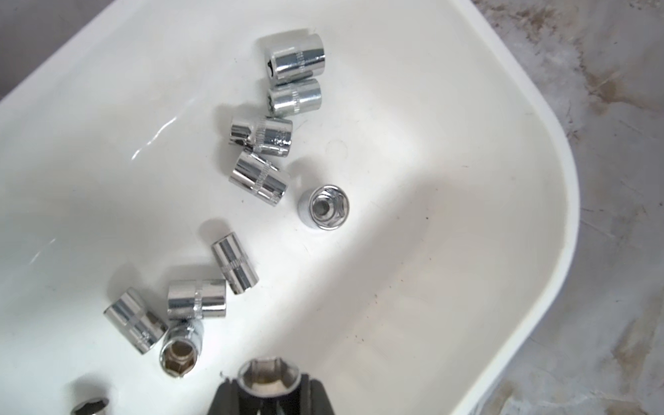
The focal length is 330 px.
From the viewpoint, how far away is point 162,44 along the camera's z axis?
113mm

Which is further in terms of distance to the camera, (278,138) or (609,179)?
(609,179)

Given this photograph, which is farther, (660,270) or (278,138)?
(660,270)

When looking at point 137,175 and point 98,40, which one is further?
point 137,175

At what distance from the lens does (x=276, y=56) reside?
14.8cm

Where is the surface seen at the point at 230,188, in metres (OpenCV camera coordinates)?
(-0.049, -0.008, 0.153)

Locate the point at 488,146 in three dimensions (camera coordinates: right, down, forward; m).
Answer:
(0.060, -0.023, 0.149)

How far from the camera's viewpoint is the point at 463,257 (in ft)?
0.529

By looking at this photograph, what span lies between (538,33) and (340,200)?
0.154 m

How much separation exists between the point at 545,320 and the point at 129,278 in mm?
225

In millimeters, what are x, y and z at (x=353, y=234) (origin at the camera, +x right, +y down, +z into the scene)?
(9, 13, 174)

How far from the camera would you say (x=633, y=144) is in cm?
23.8

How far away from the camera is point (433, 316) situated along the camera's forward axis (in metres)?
0.152

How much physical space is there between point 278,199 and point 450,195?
87mm

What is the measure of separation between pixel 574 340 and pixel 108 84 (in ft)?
0.880

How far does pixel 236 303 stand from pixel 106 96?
99 mm

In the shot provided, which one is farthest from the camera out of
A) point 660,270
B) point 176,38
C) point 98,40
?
point 660,270

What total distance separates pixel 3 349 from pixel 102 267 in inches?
2.01

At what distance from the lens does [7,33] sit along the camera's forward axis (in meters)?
0.125

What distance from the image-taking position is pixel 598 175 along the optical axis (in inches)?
9.01

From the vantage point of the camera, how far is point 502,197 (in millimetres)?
153

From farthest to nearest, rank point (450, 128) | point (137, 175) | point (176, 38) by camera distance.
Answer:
point (450, 128) > point (137, 175) > point (176, 38)

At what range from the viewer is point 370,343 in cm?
16.5
